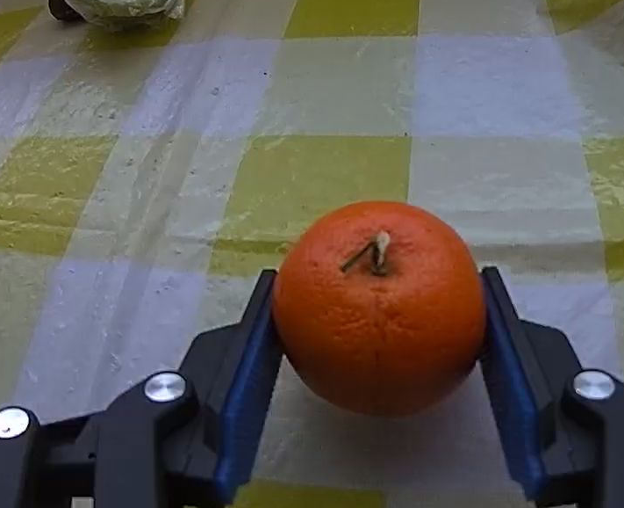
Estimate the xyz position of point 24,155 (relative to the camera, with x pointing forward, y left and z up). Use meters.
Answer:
(0.206, 0.124, 0.036)

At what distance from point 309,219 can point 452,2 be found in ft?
0.411

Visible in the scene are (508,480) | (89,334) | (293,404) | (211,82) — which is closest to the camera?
(508,480)

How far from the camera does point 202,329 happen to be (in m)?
0.151

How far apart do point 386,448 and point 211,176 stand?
10.5cm

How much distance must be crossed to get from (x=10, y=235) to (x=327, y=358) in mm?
146

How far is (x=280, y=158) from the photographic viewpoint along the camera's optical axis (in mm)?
180

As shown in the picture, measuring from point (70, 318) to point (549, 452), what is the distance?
0.464ft

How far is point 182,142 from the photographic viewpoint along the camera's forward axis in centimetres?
19.2

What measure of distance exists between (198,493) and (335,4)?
21.1 centimetres

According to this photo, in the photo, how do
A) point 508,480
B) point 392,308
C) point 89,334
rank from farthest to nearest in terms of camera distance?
point 89,334 > point 508,480 > point 392,308

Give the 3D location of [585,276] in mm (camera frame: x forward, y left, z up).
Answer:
(136, -75, -8)

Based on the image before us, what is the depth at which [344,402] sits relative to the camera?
10.6 centimetres

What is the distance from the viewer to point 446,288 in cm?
9.5

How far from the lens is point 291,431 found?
0.131m

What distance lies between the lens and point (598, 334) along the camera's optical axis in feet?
0.418

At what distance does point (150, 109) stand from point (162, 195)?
0.047 meters

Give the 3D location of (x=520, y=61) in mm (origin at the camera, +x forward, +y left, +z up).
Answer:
(185, -78, 71)

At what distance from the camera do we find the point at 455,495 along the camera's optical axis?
0.115 meters

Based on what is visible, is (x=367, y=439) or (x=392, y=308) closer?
(x=392, y=308)

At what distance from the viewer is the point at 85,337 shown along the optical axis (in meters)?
0.155
